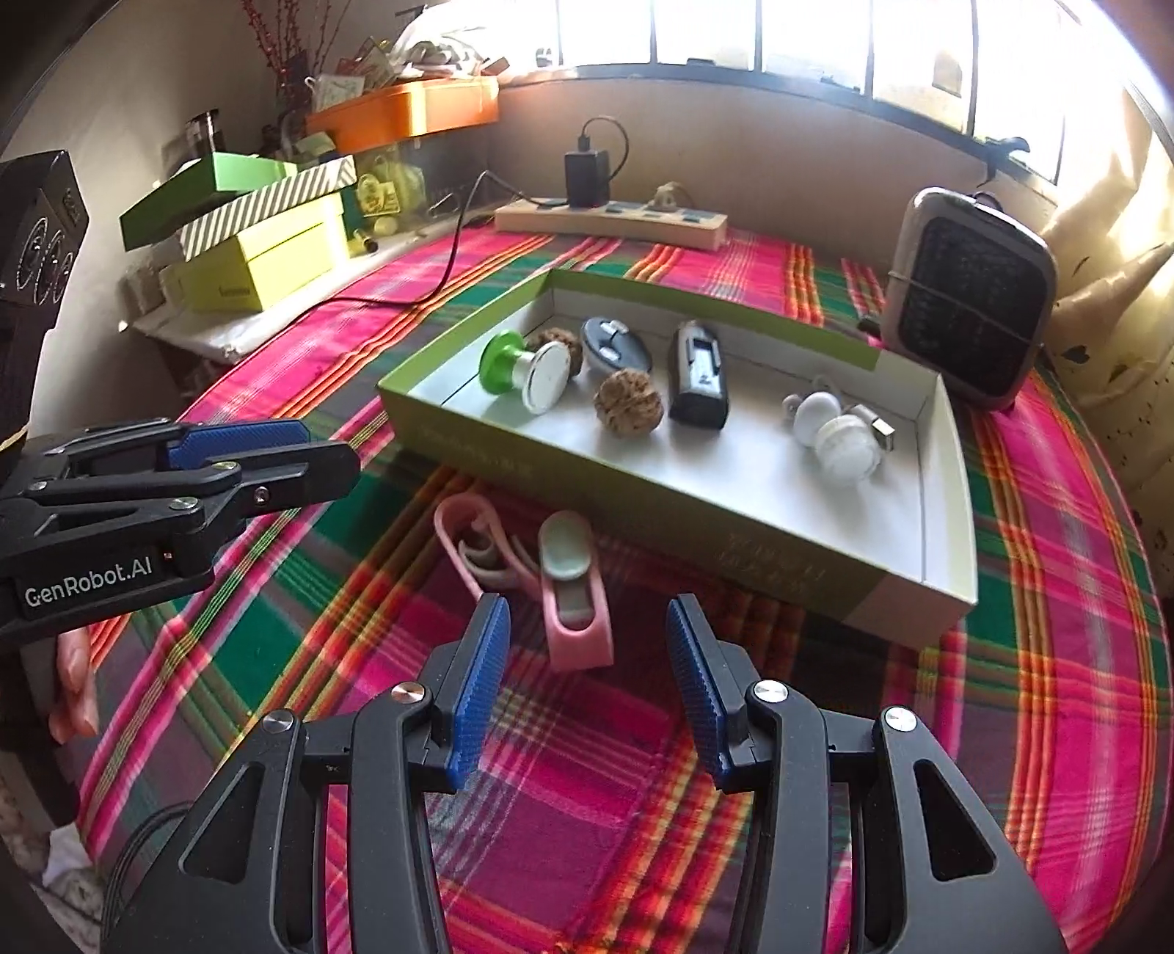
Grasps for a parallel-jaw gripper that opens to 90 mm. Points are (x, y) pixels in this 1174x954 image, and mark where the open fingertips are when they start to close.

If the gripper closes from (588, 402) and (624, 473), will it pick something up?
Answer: Yes

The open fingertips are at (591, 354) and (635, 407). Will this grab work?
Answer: No

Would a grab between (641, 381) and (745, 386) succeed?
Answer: Yes

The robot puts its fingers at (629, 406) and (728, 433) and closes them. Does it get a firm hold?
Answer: No

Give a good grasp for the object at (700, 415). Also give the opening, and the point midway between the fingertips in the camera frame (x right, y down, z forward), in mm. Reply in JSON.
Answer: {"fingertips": [[648, 379], [741, 390]], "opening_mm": 48, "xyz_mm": [56, -54, 218]}

